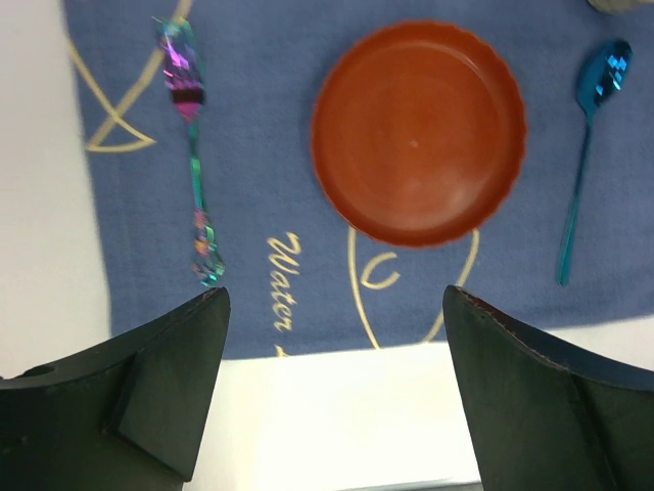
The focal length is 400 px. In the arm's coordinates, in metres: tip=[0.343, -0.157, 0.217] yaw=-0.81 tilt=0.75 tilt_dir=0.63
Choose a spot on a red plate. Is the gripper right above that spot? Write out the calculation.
Red plate: at (421, 127)
Spot straight below the gripper: (311, 240)
Offset right in the picture ≈ 0.092 m
Offset up in the picture ≈ 0.093 m
Picture right, in the arm's axes = (cos(yaw), sin(yaw)) = (cos(-0.81), sin(-0.81)) = (0.689, -0.724)
Picture up, in the arm's axes = (-sin(yaw), cos(yaw)) = (0.724, 0.689)
Move = offset right * picture right + offset up * picture up = 0.092 * (0.689, -0.724) + 0.093 * (0.724, 0.689) = (0.131, -0.003) m
New position = tip + move = (0.343, -0.157) + (0.131, -0.003) = (0.474, -0.160) m
Length of the move = sqrt(0.131^2 + (-0.003)^2) = 0.131 m
Lined up (within 0.02 m)? 0.131 >= 0.02, so no
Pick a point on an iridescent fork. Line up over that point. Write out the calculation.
Iridescent fork: at (182, 69)
Spot straight below the gripper: (311, 240)
Offset right in the picture ≈ -0.097 m
Offset up in the picture ≈ 0.136 m
Picture right, in the arm's axes = (cos(yaw), sin(yaw)) = (cos(-0.81), sin(-0.81)) = (0.689, -0.724)
Picture up, in the arm's axes = (-sin(yaw), cos(yaw)) = (0.724, 0.689)
Move = offset right * picture right + offset up * picture up = -0.097 * (0.689, -0.724) + 0.136 * (0.724, 0.689) = (0.032, 0.164) m
New position = tip + move = (0.343, -0.157) + (0.032, 0.164) = (0.375, 0.007) m
Length of the move = sqrt(0.032^2 + 0.164^2) = 0.167 m
Lined up already (within 0.02 m)? 0.167 >= 0.02, so no
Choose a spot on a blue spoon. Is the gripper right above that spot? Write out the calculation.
Blue spoon: at (603, 74)
Spot straight below the gripper: (311, 240)
Offset right in the picture ≈ 0.241 m
Offset up in the picture ≈ 0.135 m
Picture right, in the arm's axes = (cos(yaw), sin(yaw)) = (cos(-0.81), sin(-0.81)) = (0.689, -0.724)
Picture up, in the arm's axes = (-sin(yaw), cos(yaw)) = (0.724, 0.689)
Move = offset right * picture right + offset up * picture up = 0.241 * (0.689, -0.724) + 0.135 * (0.724, 0.689) = (0.264, -0.081) m
New position = tip + move = (0.343, -0.157) + (0.264, -0.081) = (0.607, -0.238) m
Length of the move = sqrt(0.264^2 + (-0.081)^2) = 0.276 m
Lined up (within 0.02 m)? 0.276 >= 0.02, so no
